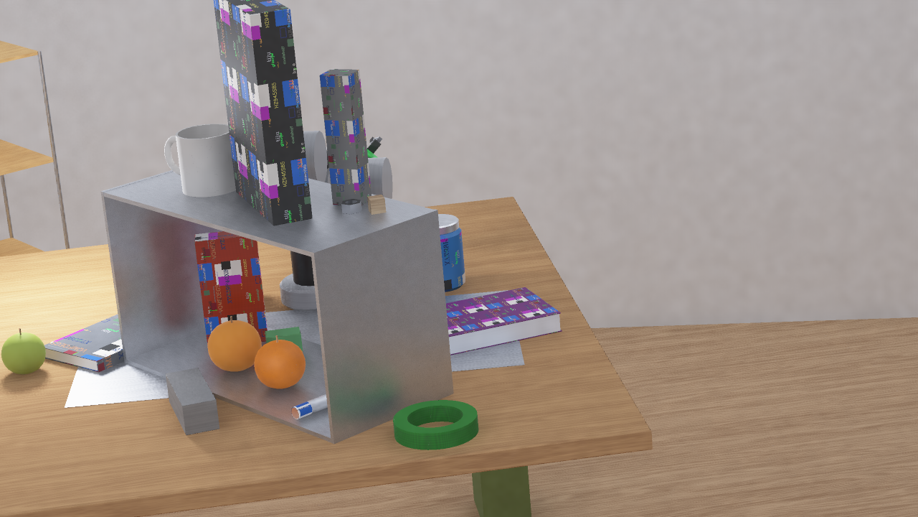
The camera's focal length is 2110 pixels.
how much further back is point <904, 126> compared to the book at <499, 319>

2.42 m

how much further back is point <476, 173> compared to point <248, 363>

2.67 m

what depth is the cube at <376, 204> at

2.91 m

Please tell me the depth of point <150, 372> as seen from the camera.

3.16 m

What's the depth of point <312, 352> in this frame?

3.17 m

